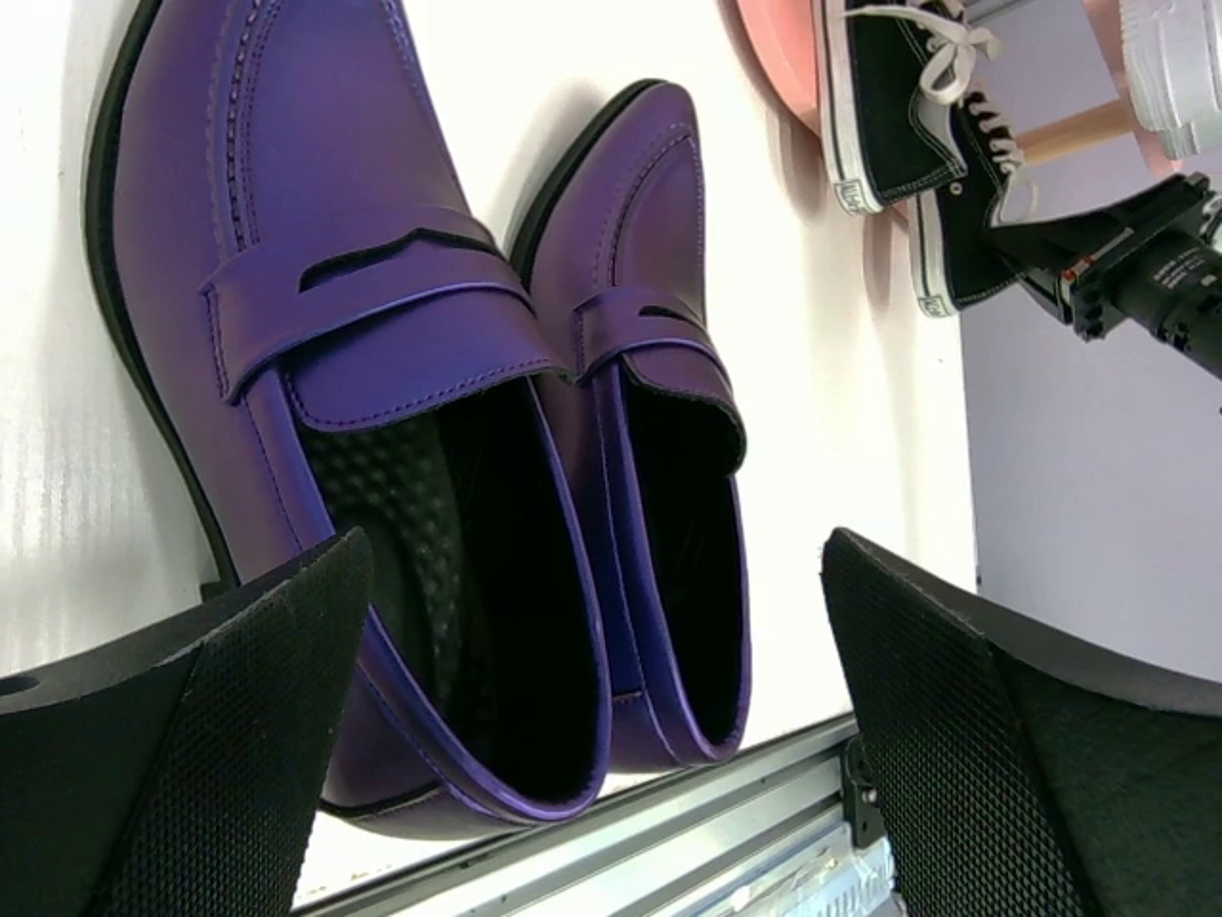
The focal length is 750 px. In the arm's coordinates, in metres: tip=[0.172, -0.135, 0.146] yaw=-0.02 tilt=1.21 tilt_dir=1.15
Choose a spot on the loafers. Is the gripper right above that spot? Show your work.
Loafers: pixel (363, 325)
Where the gripper would land: (291, 566)
Offset right in the picture ~ -0.020 m (as if seen from straight overhead; perspective puts the point's pixel right of the landing spot)
Offset up in the picture ~ 0.058 m
Picture right, in the arm's axes = (cos(yaw), sin(yaw)) = (cos(-0.02), sin(-0.02)) = (1.000, -0.020)
Picture up, in the arm's axes = (-sin(yaw), cos(yaw)) = (0.020, 1.000)
Move = offset right * picture right + offset up * picture up = -0.020 * (1.000, -0.020) + 0.058 * (0.020, 1.000) = (-0.019, 0.058) m
New position = tip + move = (0.172, -0.135) + (-0.019, 0.058) = (0.153, -0.077) m
Distance to move = sqrt((-0.019)**2 + 0.058**2) = 0.061 m
Lined up (within 0.02 m)? 0.061 >= 0.02, so no
